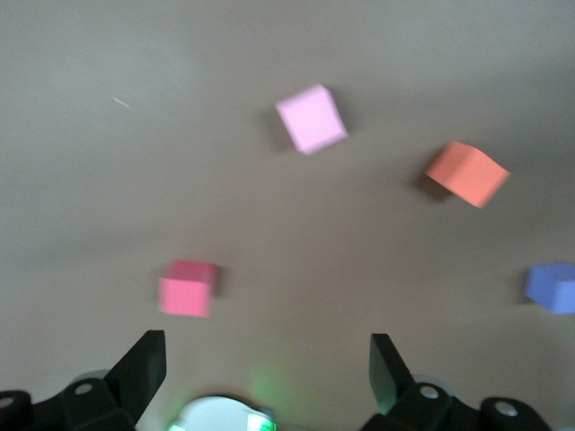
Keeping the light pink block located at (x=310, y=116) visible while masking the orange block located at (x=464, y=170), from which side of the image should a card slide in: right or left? right
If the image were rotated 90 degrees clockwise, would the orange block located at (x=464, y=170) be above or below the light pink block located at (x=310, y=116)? below
